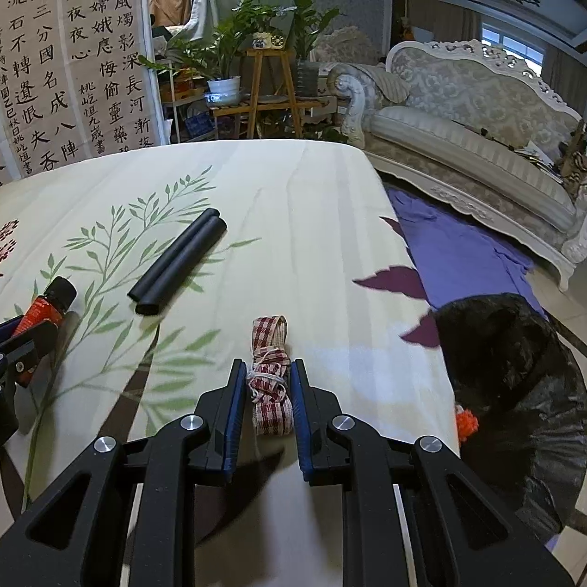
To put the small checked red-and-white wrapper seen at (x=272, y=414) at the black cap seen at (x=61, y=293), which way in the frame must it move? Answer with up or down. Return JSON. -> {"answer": "up"}
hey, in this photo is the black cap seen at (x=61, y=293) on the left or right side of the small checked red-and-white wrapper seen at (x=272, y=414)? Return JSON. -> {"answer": "left"}
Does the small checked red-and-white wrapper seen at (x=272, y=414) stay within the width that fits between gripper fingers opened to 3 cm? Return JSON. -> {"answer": true}
